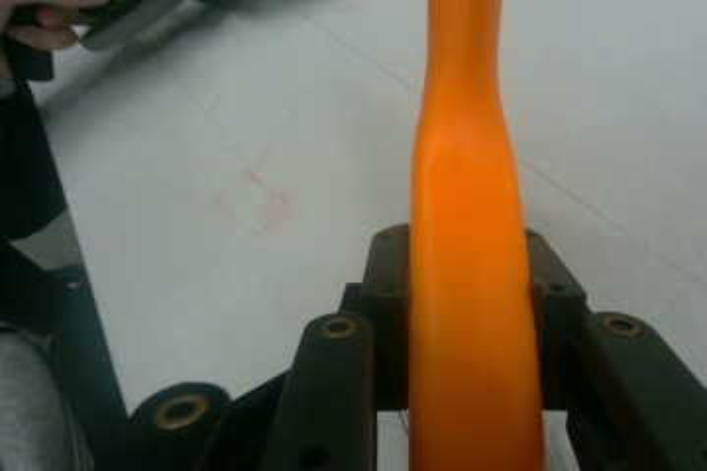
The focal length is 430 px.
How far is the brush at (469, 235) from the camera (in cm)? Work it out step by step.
Real size ≈ 2.4 cm
Opposite edges: (409, 235), (527, 235)
Size in pixels = 527 − 409 = 118 px
Depth = focal length × real size / size in pixels = 430 × 2.4 / 118 = 8.7 cm
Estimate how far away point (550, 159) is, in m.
0.175
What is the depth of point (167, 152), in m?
0.262
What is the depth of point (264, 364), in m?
0.177
